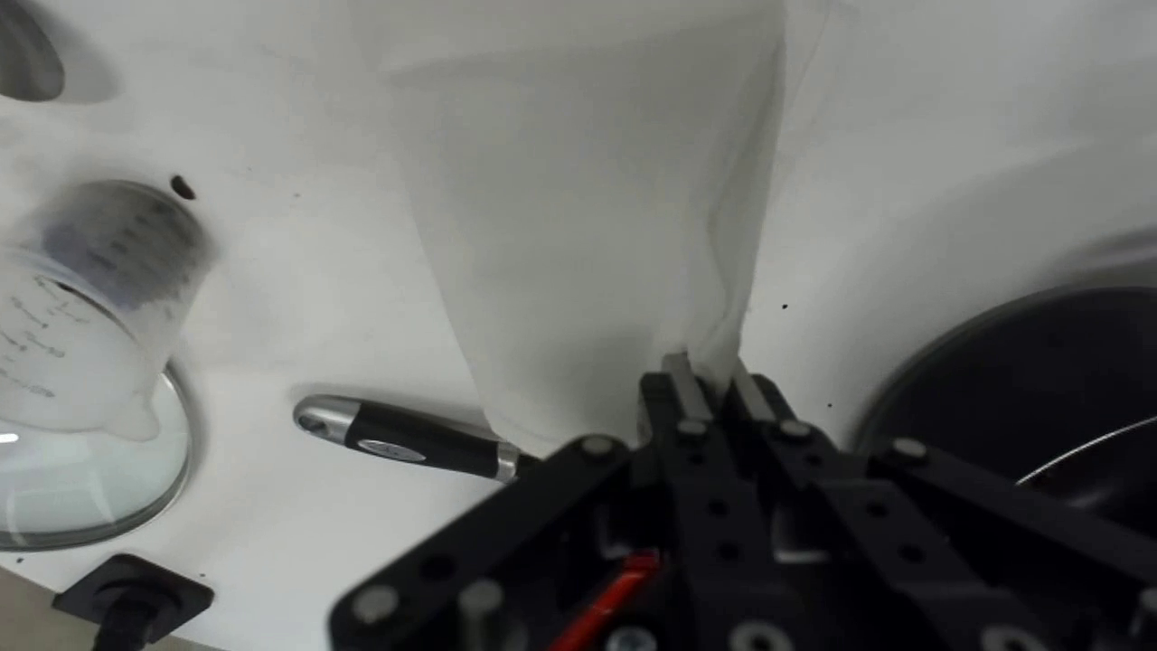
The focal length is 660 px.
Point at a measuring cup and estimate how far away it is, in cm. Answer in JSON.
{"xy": [106, 251], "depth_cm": 25.5}
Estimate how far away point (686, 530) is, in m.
0.095
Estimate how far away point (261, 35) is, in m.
0.267
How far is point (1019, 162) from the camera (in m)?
0.338
